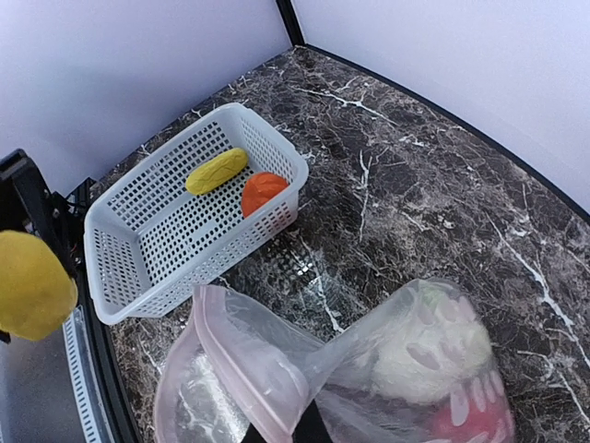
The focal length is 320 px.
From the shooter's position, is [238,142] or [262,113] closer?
[238,142]

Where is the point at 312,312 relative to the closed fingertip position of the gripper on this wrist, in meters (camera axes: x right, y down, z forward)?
(0.034, 0.063, 0.297)

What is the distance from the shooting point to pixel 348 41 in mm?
649

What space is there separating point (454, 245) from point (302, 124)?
36.1 cm

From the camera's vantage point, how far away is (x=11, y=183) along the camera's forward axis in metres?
0.155

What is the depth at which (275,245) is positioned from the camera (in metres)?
0.463

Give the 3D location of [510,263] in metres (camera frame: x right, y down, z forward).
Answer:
(0.289, 0.053, 0.335)

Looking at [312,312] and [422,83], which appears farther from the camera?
[422,83]

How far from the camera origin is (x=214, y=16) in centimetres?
68.2

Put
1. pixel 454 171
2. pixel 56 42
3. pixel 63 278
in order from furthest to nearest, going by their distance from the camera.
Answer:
pixel 56 42 → pixel 454 171 → pixel 63 278

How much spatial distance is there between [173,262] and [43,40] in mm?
605

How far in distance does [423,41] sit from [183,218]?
532 millimetres

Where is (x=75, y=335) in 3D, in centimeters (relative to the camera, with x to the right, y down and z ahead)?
(-40.4, 21.7, 48.5)

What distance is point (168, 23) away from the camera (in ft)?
2.084

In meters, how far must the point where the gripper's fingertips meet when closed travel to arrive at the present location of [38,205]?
0.181

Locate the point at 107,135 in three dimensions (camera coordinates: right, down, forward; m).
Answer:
(-0.479, -0.232, 0.733)

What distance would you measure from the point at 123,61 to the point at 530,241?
0.893m

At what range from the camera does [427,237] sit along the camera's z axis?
0.394 meters

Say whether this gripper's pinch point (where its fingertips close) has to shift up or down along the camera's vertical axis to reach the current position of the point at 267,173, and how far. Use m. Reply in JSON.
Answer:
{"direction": "up", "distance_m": 0.119}

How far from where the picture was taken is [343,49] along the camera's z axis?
2.268 ft

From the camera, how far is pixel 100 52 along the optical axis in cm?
59.0

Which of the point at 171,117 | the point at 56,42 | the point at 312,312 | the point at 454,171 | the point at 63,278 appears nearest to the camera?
the point at 63,278

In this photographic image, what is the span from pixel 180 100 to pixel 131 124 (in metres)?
0.148

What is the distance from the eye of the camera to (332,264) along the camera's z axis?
0.419 m

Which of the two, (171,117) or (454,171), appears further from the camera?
(171,117)

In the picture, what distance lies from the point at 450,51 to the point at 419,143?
17.0cm

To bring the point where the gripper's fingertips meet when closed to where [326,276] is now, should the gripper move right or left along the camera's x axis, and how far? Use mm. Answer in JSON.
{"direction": "right", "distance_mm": 53}
